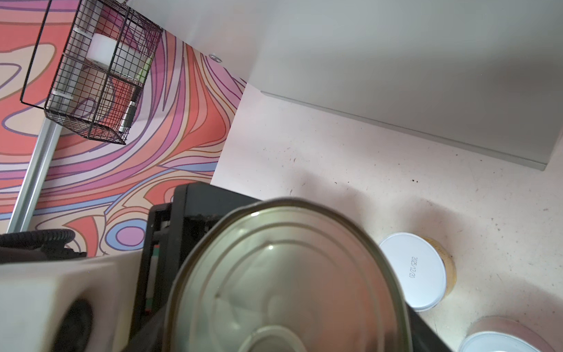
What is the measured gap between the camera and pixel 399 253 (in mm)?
264

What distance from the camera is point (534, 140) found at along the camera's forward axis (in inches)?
7.46

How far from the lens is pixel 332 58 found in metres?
0.21

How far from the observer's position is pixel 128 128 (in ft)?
1.61

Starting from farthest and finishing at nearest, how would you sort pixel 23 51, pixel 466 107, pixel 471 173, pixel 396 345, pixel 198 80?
pixel 198 80
pixel 23 51
pixel 471 173
pixel 466 107
pixel 396 345

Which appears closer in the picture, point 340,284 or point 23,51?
point 340,284

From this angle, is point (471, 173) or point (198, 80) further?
point (198, 80)

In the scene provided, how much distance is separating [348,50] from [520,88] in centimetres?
11.5

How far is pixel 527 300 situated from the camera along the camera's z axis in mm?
231

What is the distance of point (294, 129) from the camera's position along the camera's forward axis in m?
0.51

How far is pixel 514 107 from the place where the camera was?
0.16m

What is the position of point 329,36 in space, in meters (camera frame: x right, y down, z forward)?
(0.038, -0.105, 0.180)

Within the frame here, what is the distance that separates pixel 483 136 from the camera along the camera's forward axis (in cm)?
23.0

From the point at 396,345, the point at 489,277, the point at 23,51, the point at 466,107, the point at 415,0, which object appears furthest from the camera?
the point at 23,51

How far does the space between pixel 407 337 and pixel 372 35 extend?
0.525 ft

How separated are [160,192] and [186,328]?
72.2cm

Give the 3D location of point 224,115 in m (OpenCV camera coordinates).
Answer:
(-0.188, -0.189, 0.758)

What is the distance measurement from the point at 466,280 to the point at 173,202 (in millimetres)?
318

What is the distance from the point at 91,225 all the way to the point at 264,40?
0.66 meters

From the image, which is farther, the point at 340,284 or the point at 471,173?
the point at 471,173

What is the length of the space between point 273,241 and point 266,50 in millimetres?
263

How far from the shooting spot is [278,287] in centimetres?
7.3

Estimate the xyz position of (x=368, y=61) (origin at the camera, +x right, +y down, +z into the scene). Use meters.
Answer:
(0.073, -0.090, 0.188)
